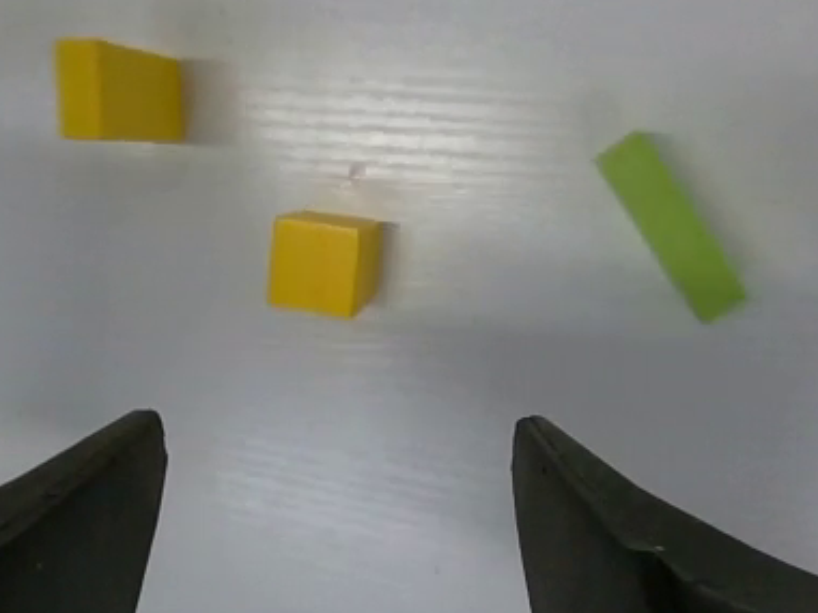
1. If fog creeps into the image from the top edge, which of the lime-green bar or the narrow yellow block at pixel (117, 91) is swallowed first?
the narrow yellow block
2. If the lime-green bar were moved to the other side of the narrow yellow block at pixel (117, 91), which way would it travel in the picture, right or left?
left
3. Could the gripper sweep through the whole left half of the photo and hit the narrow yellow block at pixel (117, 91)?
yes
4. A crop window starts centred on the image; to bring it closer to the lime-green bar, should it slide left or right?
right
